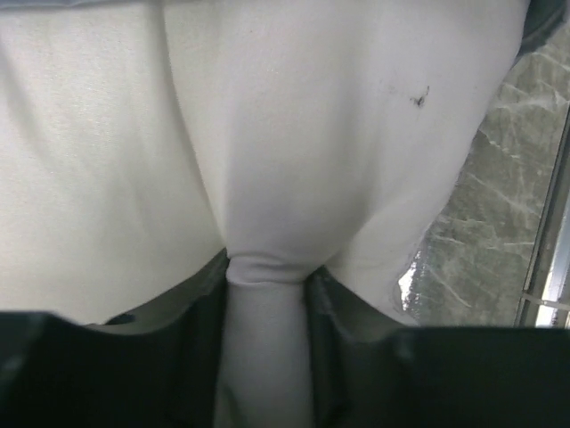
Question: between point column 103, row 256 and the pillow near column 312, row 134 which is further from camera
Answer: Point column 103, row 256

Question: distance camera point column 318, row 135
[mm] Roughly is fine.
Answer: 129 mm

Question: As seen in the photo, which lies farther from the camera: point column 228, row 262 or point column 403, row 209?
Answer: Point column 403, row 209

Question: From the camera's point of view, is point column 227, row 80 or point column 71, row 217 farther away?
Answer: Point column 71, row 217

Question: is the camera less than 60 mm away from point column 427, row 56
Reply YES or NO.
Answer: NO

